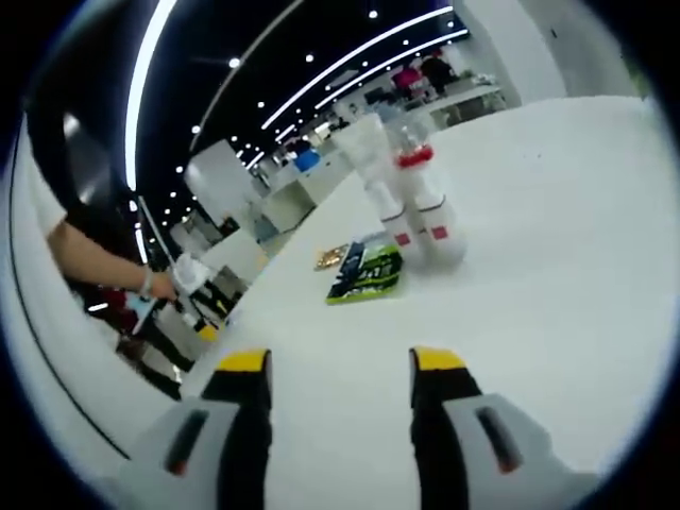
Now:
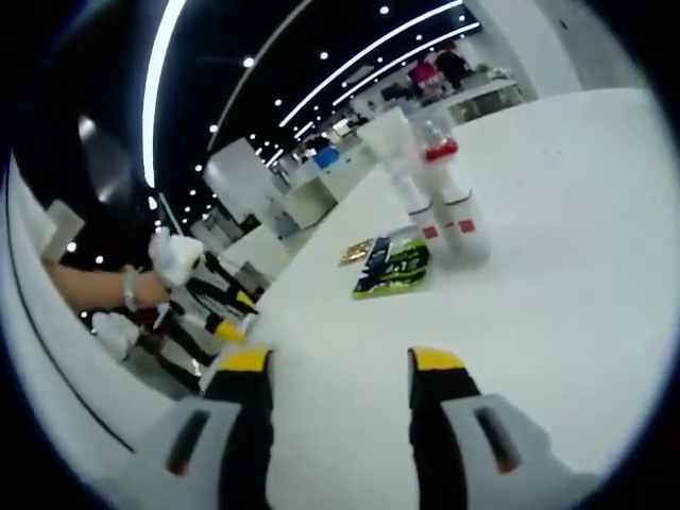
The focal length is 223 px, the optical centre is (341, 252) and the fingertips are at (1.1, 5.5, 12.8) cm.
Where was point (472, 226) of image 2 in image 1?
[445, 233]
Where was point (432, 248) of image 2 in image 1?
[405, 254]
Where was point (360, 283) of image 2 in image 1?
[334, 289]
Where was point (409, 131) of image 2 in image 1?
[385, 137]
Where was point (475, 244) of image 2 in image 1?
[448, 250]
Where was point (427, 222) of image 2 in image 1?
[400, 229]
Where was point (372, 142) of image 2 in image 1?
[347, 148]
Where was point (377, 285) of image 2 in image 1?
[350, 291]
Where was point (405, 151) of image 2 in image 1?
[379, 157]
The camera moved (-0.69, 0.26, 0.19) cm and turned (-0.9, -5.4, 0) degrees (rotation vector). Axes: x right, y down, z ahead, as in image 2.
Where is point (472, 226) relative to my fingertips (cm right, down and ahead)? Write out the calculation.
Match in image 1: (445, 233)
Lens distortion: too large to triangulate
Depth ≈ 19.6 cm
Right of the camera ≈ 13.1 cm
Down from the camera ≈ -2.6 cm
Offset = (right, down, depth) - fingertips = (13.1, -2.6, 19.6) - (1.1, 5.5, 12.8) = (12.0, -8.1, 6.8) cm
Would closing now pinch that exact spot? no
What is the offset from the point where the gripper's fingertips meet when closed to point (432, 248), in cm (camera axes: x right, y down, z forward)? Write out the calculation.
Match in image 1: (405, 254)
Lens distortion: small
With the camera's turn undone = (405, 254) rotated by (0.9, 5.4, 0) degrees = (428, 251)
Disparity in x = 428 - 432 = -4 px, too small to triangulate
Depth ≈ 24.4 cm
Right of the camera ≈ 10.6 cm
Down from the camera ≈ -0.6 cm
Offset = (right, down, depth) - fingertips = (10.6, -0.6, 24.4) - (1.1, 5.5, 12.8) = (9.5, -6.1, 11.6) cm
Would closing now pinch that exact spot? no
